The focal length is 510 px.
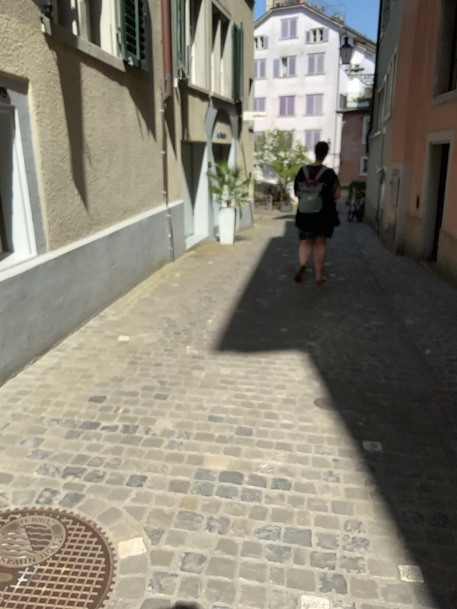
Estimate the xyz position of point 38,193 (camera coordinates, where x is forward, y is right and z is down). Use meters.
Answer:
(3.56, -1.33, -0.76)

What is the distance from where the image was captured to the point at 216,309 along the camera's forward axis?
16.1 feet

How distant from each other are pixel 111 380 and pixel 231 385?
0.74 metres

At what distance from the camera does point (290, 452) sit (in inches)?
96.3

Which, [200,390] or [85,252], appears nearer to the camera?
[200,390]

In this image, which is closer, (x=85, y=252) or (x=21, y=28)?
(x=21, y=28)

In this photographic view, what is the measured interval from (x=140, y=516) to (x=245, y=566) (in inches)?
18.2

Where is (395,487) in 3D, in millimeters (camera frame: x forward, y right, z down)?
(2188, 709, 792)

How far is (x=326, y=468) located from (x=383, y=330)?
2257mm

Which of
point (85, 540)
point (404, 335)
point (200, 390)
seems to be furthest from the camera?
point (404, 335)

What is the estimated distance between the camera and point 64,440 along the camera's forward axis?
2.47m

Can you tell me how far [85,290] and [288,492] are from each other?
2864 millimetres

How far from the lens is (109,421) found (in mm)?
2678

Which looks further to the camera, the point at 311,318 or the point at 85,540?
the point at 311,318

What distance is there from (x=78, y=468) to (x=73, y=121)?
9.81 feet

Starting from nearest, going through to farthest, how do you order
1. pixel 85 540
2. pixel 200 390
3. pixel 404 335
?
pixel 85 540
pixel 200 390
pixel 404 335

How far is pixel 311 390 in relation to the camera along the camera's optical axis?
3.15m

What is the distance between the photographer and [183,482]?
2184 millimetres

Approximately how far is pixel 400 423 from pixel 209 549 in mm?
1389

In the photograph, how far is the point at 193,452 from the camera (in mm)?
2422

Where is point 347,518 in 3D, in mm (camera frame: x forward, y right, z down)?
(1984, 458, 838)

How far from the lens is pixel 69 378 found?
125 inches

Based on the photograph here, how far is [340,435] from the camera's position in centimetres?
262
